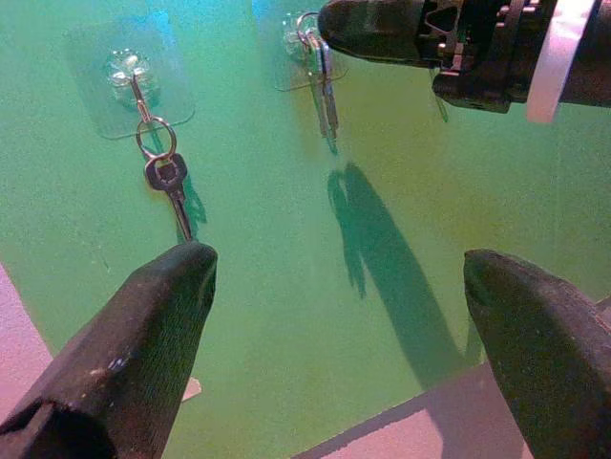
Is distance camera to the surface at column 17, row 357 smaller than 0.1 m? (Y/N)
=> N
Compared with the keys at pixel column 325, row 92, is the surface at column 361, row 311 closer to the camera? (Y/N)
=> N
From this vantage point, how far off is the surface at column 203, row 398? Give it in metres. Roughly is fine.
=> 0.27 m
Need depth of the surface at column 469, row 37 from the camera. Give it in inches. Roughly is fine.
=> 6 in
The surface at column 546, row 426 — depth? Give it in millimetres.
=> 71 mm
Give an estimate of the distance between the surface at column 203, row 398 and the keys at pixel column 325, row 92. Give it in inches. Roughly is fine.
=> 9 in
